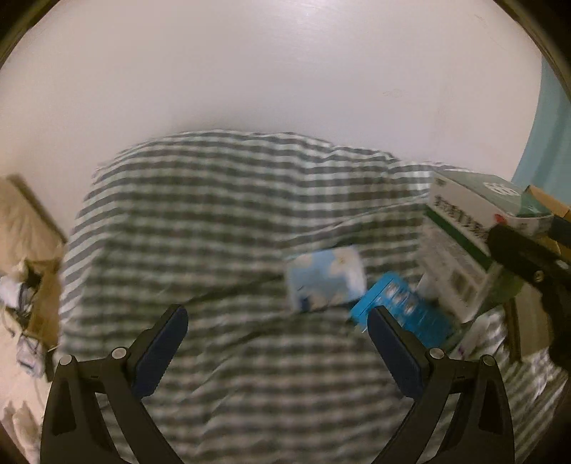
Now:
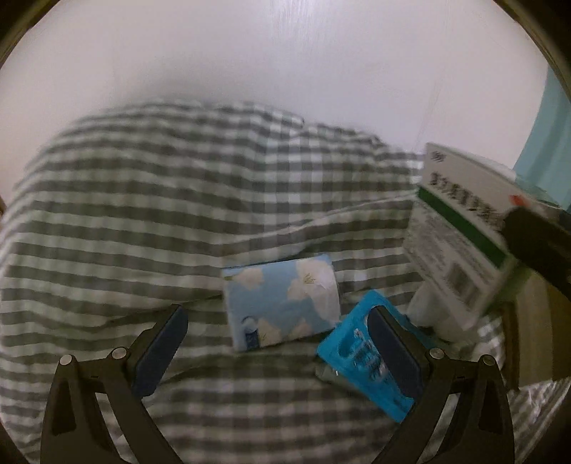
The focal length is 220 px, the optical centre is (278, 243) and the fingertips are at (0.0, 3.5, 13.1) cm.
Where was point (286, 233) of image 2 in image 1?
[324, 232]
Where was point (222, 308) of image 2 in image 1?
[283, 284]
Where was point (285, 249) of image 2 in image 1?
[324, 243]
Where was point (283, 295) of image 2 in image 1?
[325, 273]
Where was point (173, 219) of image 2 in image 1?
[243, 223]
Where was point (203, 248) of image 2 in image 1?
[267, 243]
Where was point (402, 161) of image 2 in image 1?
[411, 172]
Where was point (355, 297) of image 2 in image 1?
[375, 277]
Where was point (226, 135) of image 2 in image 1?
[276, 160]
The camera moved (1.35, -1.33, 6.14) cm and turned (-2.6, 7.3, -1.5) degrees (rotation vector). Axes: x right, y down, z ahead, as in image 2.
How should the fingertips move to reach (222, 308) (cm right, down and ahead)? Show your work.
In image 1: (283, 284)
Lens distortion: too large to triangulate
Depth ≈ 13.9 cm
Right of the camera ≈ -3.7 cm
Down from the camera ≈ 4.4 cm
From the fingertips = (right, down, depth) - fingertips = (-3.7, 4.4, 13.9) - (0.0, 3.5, 13.1) = (-3.7, 0.9, 0.8) cm
Between the fingers? maybe
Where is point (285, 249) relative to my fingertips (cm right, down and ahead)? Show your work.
In image 1: (324, 243)
Lens distortion: small
With the camera's turn undone = (324, 243) rotated by (2.6, -7.3, 1.5) degrees = (295, 234)
Disparity in y = 234 - 249 = -15 px
Pixels from centre = 234 - 243 = -9 px
Depth = (focal length * move down - pixels from centre * move ahead) / disparity = (220 * (-1.33) - (-9) * 6.14) / (-15) = (-292.6 - (-55.26)) / (-15) = -237.34 / (-15) = 15.8 cm
Right of the camera = (x - centre x) * depth / focal length = (285 - 278) * 15.8 / 220 = 0.5 cm
Down from the camera = (y - centre y) * depth / focal length = (249 - 243) * 15.8 / 220 = 0.4 cm
From the fingertips = (right, down, depth) - fingertips = (0.5, 0.4, 15.8) - (0.0, 3.5, 13.1) = (0.5, -3.1, 2.7) cm
Between the fingers? no
